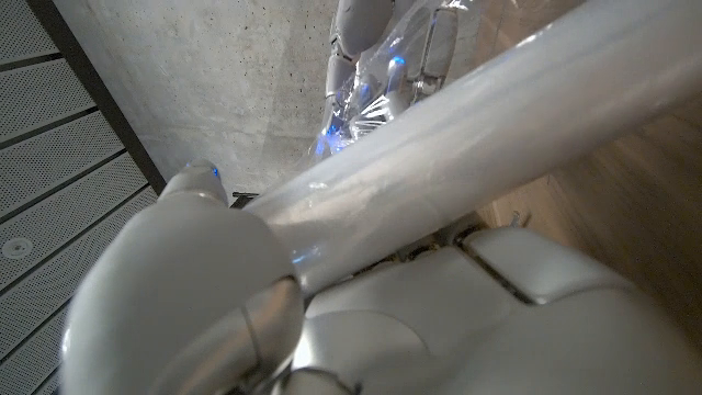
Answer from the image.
Prompt: Which one is closer up, the surface at (70,127) or the surface at (317,89)?
Response: the surface at (317,89)

Prompt: Check whether the distance from the camera to the surface at (99,181) exceeds 47 centimeters.
Response: yes

Prompt: If I'm looking through this camera, how far away is the surface at (219,42)?
Response: 89.6 centimeters

Prompt: What is the depth value of the surface at (179,109)?
Response: 111.6 centimeters

Prompt: Guess how far the surface at (265,172) is from the lens.
Response: 121.2 centimeters

